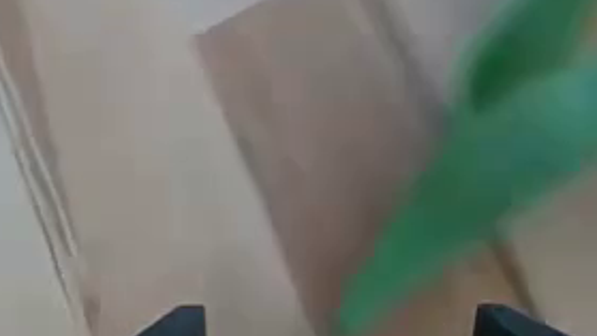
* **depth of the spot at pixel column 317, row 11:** 14 centimetres
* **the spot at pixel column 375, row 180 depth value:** 14 centimetres
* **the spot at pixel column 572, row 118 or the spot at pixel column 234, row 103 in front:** The spot at pixel column 572, row 118
